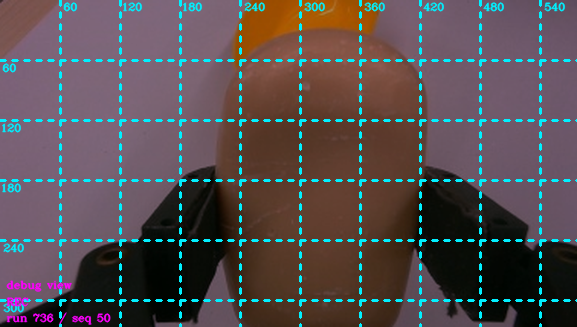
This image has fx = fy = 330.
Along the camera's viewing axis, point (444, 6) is 266 mm out.
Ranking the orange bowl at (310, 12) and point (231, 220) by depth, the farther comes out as the orange bowl at (310, 12).
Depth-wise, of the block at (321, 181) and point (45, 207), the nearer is the block at (321, 181).
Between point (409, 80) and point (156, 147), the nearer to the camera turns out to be point (409, 80).
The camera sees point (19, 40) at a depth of 315 mm.
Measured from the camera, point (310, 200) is 79 mm away.
